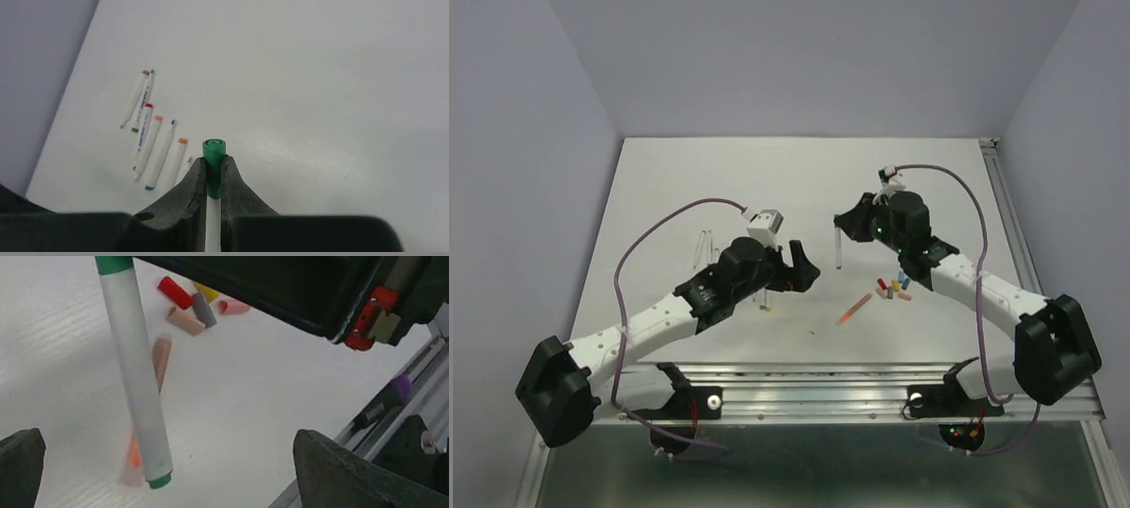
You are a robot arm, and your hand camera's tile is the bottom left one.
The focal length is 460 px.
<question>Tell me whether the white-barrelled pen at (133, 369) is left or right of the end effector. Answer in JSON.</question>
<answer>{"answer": "left"}</answer>
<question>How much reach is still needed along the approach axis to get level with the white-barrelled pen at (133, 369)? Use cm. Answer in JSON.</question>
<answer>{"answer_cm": 2.7}</answer>
